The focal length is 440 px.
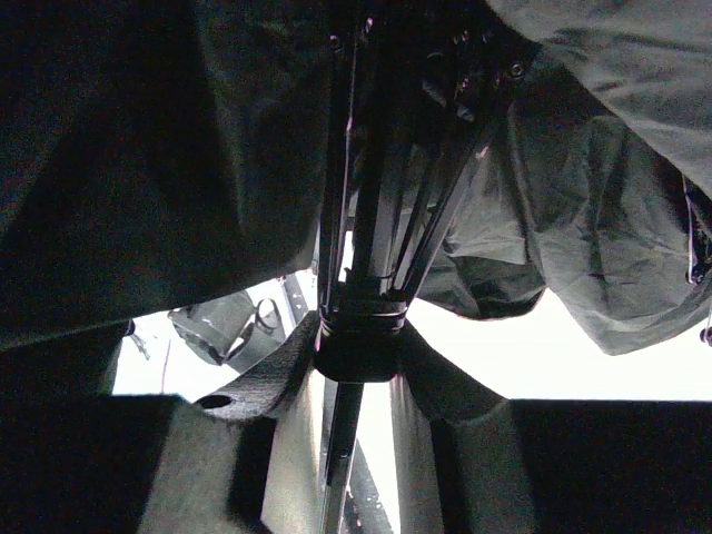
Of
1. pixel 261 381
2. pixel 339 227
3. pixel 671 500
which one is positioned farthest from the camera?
pixel 339 227

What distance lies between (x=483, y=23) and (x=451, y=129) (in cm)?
2.3

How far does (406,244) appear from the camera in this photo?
0.11m

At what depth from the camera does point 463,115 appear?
0.337 feet

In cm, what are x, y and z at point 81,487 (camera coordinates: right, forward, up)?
(-1.9, 3.0, -1.6)

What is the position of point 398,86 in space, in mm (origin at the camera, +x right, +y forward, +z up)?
(9, 96, 40)

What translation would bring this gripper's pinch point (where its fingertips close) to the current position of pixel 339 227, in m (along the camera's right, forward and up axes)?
(-0.003, -0.042, 0.027)

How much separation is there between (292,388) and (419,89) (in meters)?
0.07

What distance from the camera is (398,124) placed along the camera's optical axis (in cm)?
9.9

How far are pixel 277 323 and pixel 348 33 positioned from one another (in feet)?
1.98

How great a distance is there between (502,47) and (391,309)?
68 mm

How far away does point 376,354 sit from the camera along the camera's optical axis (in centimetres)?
10.2

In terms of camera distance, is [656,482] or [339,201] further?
[339,201]

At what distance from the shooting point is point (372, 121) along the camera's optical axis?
10.0 cm

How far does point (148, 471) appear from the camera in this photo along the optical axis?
31mm

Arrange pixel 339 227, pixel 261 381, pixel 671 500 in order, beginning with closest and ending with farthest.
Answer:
pixel 671 500, pixel 261 381, pixel 339 227

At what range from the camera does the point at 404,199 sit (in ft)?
0.37

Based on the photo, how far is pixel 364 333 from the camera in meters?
0.11

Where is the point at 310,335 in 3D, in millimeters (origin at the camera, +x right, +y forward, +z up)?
(-13, 121, -19)

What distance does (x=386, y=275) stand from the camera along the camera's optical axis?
112mm

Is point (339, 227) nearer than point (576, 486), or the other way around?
point (576, 486)

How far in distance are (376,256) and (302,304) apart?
0.61 meters

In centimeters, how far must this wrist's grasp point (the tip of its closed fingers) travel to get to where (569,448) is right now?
11.9

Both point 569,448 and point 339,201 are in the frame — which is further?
point 339,201

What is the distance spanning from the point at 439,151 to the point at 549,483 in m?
0.09
